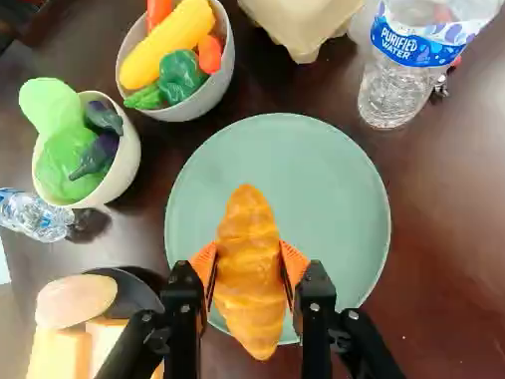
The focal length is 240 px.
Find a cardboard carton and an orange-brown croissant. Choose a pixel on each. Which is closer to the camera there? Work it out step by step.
Cardboard carton: pixel (304, 10), depth: about 24.3 cm
Orange-brown croissant: pixel (249, 295), depth: about 16.9 cm
Comparison: 16.9 < 24.3
Closer to the camera: orange-brown croissant
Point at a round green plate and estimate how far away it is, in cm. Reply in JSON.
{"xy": [319, 179], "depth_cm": 26.4}
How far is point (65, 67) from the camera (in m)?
0.476
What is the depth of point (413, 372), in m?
0.213
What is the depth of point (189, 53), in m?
0.269
